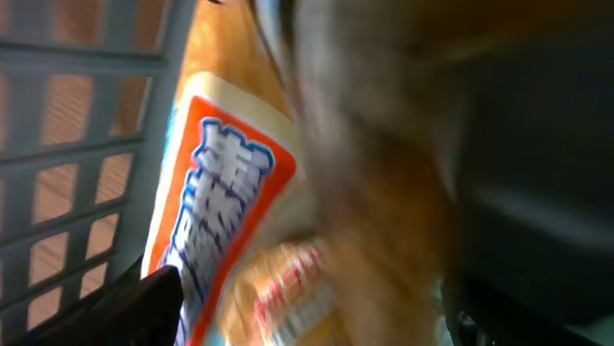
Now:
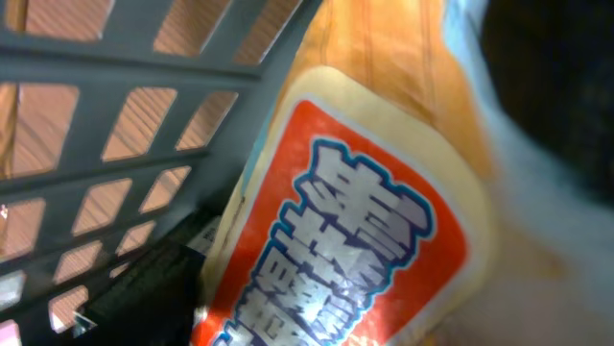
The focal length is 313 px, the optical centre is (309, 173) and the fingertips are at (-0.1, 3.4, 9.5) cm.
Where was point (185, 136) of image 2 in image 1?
[102, 187]
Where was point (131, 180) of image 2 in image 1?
[68, 232]
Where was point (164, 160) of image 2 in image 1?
[90, 213]
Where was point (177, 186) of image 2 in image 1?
[114, 226]
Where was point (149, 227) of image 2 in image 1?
[103, 268]
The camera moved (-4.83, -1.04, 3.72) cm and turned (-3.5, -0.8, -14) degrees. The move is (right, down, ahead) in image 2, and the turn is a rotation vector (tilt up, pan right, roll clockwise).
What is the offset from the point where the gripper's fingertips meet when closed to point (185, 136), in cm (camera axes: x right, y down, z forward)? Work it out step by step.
Match in image 1: (102, 187)
Lens distortion: small
Without the rotation = (102, 187) rotated by (3.5, 0.8, 14) degrees = (112, 118)
Parallax in x = 112 - 185 = -73 px
Pixels from centre = 112 - 309 = -197 px
Depth = (focal length * move right - pixels from centre * move ahead) / parallax = (313 * (-4.83) - (-197) * 3.72) / (-73) = (-1511.79 - (-732.84)) / (-73) = -778.95 / (-73) = 10.7 cm
Right of the camera = (x - centre x) * depth / focal length = (185 - 309) * 10.7 / 313 = -4.2 cm
Down from the camera = (y - centre y) * depth / focal length = (136 - 173) * 10.7 / 313 = -1.3 cm
From the fingertips = (right, down, depth) - fingertips = (-4.2, -1.3, 10.7) - (-0.1, 3.4, 9.5) = (-4.1, -4.7, 1.2) cm
Between the fingers? no
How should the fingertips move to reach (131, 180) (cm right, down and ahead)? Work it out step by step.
Match in image 1: (68, 232)
Lens distortion: small
Without the rotation = (68, 232) rotated by (3.5, 0.8, 14) degrees = (71, 154)
Parallax in x = 71 - 131 = -60 px
Pixels from centre = 71 - 309 = -238 px
Depth = (focal length * move right - pixels from centre * move ahead) / parallax = (313 * (-4.83) - (-238) * 3.72) / (-60) = (-1511.79 - (-885.36)) / (-60) = -626.43 / (-60) = 10.4 cm
Right of the camera = (x - centre x) * depth / focal length = (131 - 309) * 10.4 / 313 = -5.9 cm
Down from the camera = (y - centre y) * depth / focal length = (180 - 173) * 10.4 / 313 = 0.2 cm
From the fingertips = (right, down, depth) - fingertips = (-5.9, 0.2, 10.4) - (-0.1, 3.4, 9.5) = (-5.8, -3.2, 0.9) cm
Between the fingers? no
